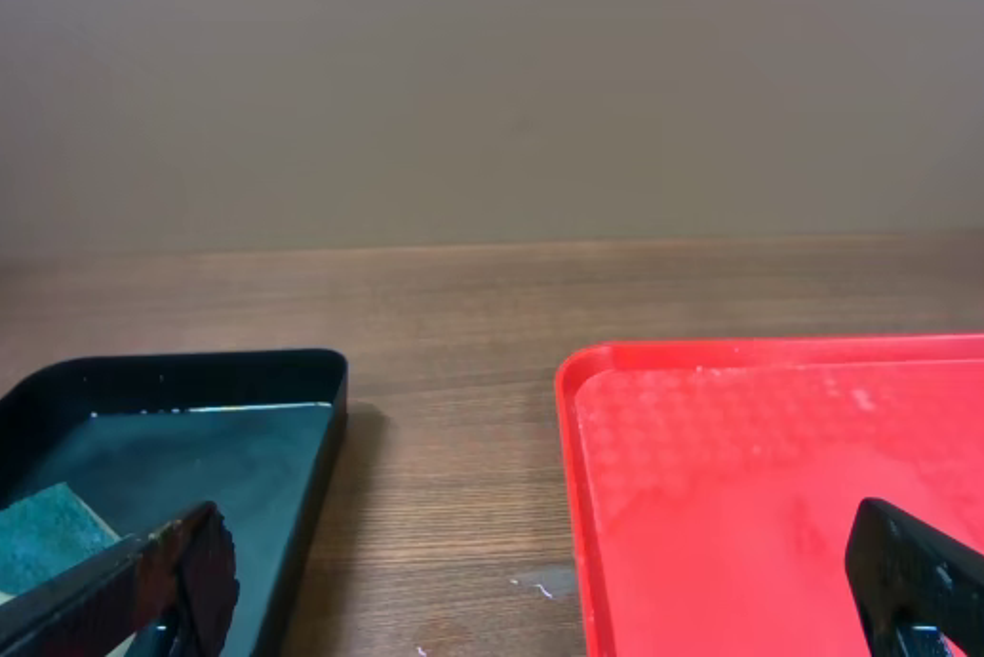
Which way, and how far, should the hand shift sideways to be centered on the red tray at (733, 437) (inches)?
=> Close to 4 inches to the right.
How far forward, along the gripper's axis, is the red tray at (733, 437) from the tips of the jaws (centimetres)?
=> 22 centimetres along the approach axis.
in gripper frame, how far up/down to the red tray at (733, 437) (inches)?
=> Move 6 inches down.
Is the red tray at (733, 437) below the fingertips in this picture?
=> No.
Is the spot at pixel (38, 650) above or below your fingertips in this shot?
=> In the shot, the spot at pixel (38, 650) is below the fingertips.
